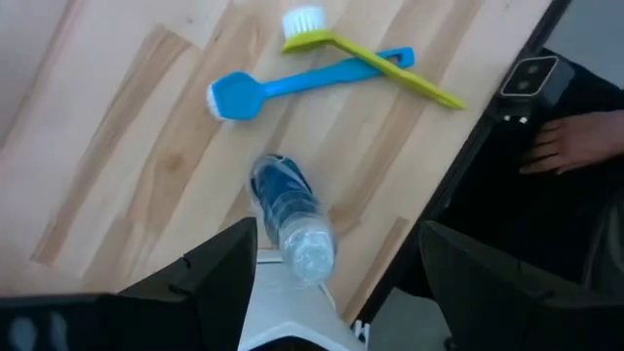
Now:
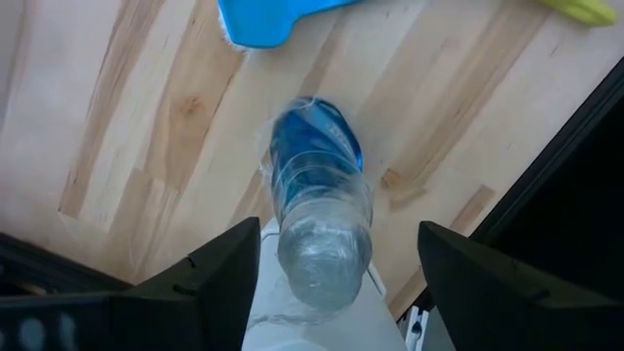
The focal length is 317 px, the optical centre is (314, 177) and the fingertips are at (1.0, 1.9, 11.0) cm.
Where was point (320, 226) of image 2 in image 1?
[311, 230]
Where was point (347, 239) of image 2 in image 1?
[326, 237]
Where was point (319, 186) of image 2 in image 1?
[300, 212]
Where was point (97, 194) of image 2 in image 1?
[75, 242]
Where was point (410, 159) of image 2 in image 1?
[348, 199]
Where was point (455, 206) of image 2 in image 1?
[382, 233]
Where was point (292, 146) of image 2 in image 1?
[277, 188]
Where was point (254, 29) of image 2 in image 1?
[235, 106]
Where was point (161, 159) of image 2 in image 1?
[144, 207]
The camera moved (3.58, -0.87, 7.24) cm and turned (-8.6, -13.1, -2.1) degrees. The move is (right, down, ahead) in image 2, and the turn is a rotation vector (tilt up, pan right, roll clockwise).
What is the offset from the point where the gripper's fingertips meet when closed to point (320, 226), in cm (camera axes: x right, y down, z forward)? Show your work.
Same point in image 1: (311, 230)
Lens distortion: small
Without the rotation = (311, 230) rotated by (8.6, 13.1, 2.1) degrees = (383, 184)
Disparity in x = 383 - 320 = 63 px
Pixels from centre = 383 - 314 = 69 px
Depth = (focal length × move right - pixels from centre × move ahead) / disparity = (317 × 3.58 - 69 × 7.24) / 63 = (1134.86 - 499.56) / 63 = 635.3 / 63 = 10.1 cm
Right of the camera = (x - centre x) × depth / focal length = (320 - 314) × 10.1 / 317 = 0.2 cm
Down from the camera = (y - centre y) × depth / focal length = (226 - 177) × 10.1 / 317 = 1.6 cm
Offset = (right, down, depth) - fingertips = (0.2, 1.6, 10.1) - (1.0, 1.9, 11.0) = (-0.8, -0.3, -0.9) cm
Between the fingers? yes
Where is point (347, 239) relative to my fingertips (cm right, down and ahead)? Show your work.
Same point in image 1: (326, 237)
Lens distortion: small
Without the rotation = (326, 237) rotated by (8.6, 13.1, 2.1) degrees = (398, 192)
Disparity in x = 398 - 347 = 51 px
Pixels from centre = 398 - 314 = 84 px
Depth = (focal length × move right - pixels from centre × move ahead) / disparity = (317 × 3.58 - 84 × 7.24) / 51 = (1134.86 - 608.16) / 51 = 526.7 / 51 = 10.3 cm
Right of the camera = (x - centre x) × depth / focal length = (347 - 314) × 10.3 / 317 = 1.1 cm
Down from the camera = (y - centre y) × depth / focal length = (239 - 177) × 10.3 / 317 = 2.0 cm
Offset = (right, down, depth) - fingertips = (1.1, 2.0, 10.3) - (1.0, 1.9, 11.0) = (0.1, 0.1, -0.7) cm
Between the fingers? yes
